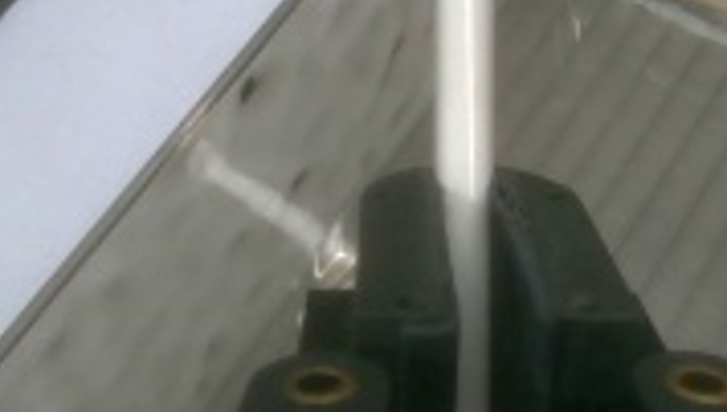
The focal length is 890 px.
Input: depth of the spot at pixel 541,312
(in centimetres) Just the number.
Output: 7.6
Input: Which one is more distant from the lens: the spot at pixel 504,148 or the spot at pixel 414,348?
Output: spot at pixel 504,148
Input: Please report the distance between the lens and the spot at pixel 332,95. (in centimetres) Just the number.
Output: 21.8
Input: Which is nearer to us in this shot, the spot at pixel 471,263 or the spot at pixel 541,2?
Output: spot at pixel 471,263
